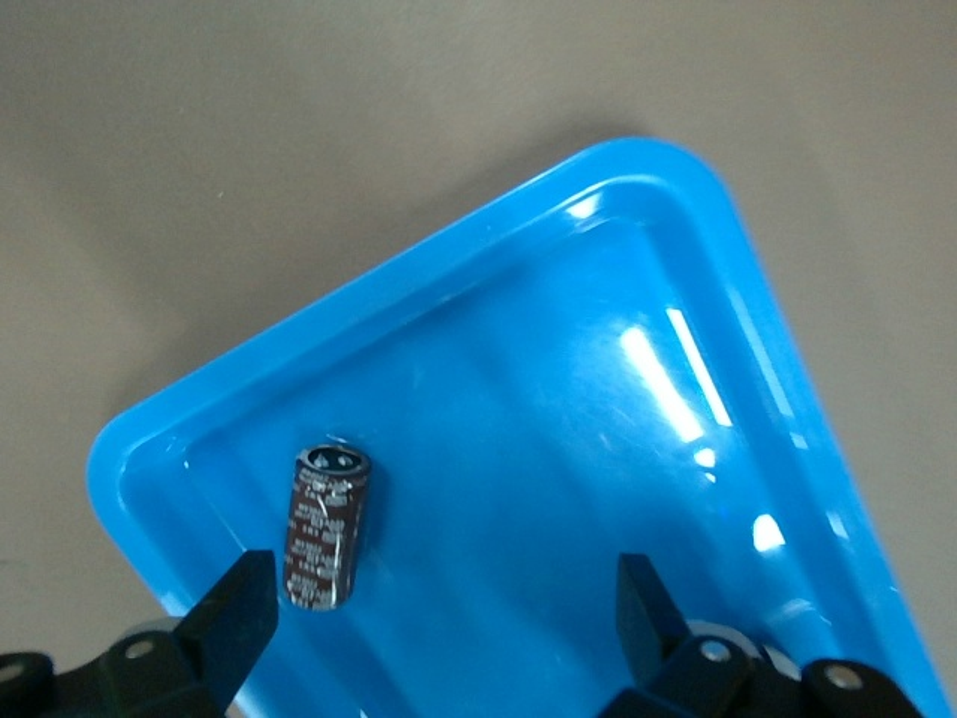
Is the capacitor @ (325,524)'s width under 0.56 in?
(A) Yes
(B) No

(B) No

